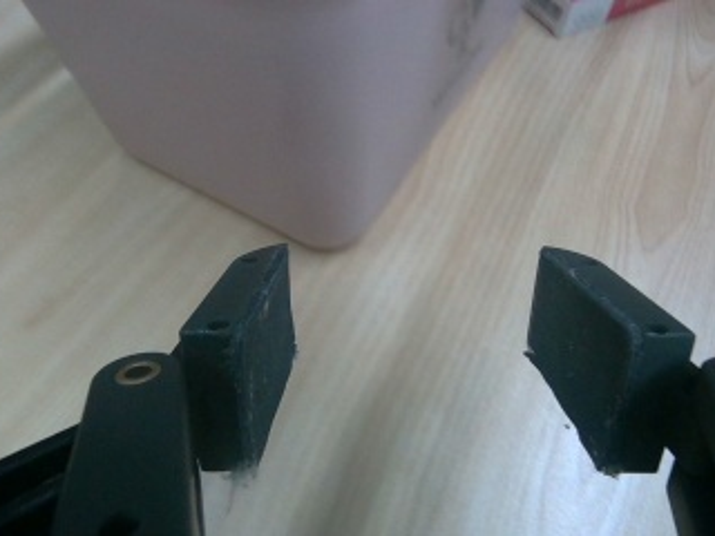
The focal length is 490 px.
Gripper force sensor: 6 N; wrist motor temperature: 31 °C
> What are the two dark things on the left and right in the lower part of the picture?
The gripper's fingers
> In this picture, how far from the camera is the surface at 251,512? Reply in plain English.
Estimated at 6.6 inches.
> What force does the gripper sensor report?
The gripper force sensor reports 6 N.
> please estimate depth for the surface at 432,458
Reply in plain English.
That's 6.9 inches.
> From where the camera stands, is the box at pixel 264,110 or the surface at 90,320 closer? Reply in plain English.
The box at pixel 264,110 sits closer.
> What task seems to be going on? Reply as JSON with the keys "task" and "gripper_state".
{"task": "possibly approaching a container on a wooden surface", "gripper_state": "open"}
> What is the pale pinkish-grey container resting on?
It is resting on a light surface with a wood-grain pattern.
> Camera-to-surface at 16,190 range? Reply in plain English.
9.8 inches, roughly.
